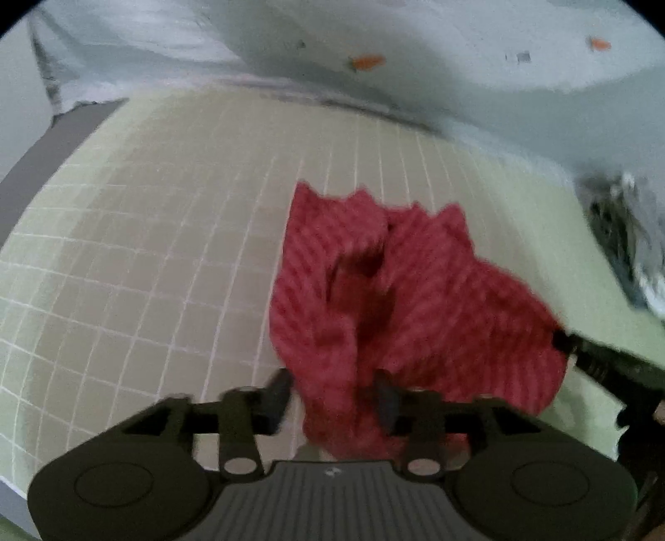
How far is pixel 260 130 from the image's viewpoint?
1.369ft

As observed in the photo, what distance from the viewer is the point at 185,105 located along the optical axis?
1.415 feet

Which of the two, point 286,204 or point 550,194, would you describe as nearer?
point 286,204

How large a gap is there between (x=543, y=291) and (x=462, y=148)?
33.1 centimetres

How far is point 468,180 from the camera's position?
458 mm

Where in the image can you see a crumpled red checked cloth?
(415,300)

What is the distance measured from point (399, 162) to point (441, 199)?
9.1 centimetres

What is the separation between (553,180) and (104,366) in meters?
0.915

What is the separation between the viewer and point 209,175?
34.9cm

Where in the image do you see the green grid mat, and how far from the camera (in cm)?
[145, 250], 28.0 cm

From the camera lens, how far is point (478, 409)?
85 millimetres

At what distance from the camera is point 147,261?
27.4cm

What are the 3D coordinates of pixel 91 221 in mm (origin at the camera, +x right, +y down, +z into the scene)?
(-288, -99, 285)

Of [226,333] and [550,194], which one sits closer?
[226,333]

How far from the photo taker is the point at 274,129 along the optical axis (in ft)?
1.386

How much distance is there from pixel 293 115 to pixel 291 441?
0.489 meters

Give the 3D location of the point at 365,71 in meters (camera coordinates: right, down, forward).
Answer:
(0.064, -0.400, 0.423)

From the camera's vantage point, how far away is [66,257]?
25.6 cm
